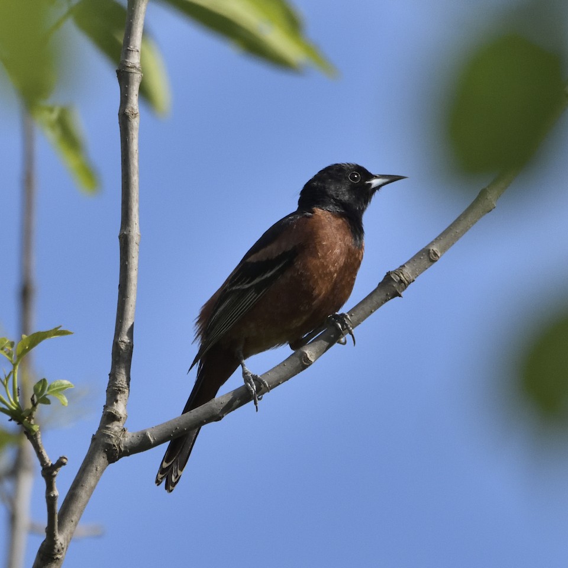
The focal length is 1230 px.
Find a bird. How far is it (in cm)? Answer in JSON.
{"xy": [280, 291], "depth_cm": 47.6}
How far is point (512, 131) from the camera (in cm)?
20.7
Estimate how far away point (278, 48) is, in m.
0.272
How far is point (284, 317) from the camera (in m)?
0.476
